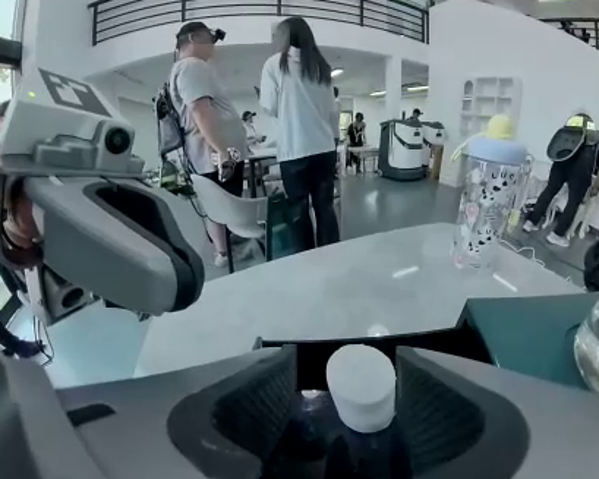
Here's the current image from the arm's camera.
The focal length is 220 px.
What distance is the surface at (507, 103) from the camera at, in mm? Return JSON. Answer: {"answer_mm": 2044}
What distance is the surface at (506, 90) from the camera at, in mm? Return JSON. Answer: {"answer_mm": 1993}
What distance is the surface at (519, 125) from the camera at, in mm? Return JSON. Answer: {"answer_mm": 1999}
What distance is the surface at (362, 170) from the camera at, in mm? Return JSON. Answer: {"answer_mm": 3901}
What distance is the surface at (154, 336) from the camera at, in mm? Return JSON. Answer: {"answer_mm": 278}
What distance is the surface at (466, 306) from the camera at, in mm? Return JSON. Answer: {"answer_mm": 128}
